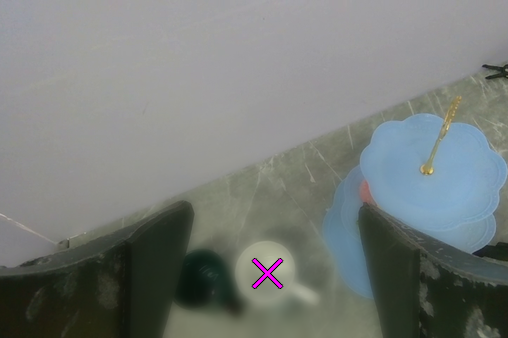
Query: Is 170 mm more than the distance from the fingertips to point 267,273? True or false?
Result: False
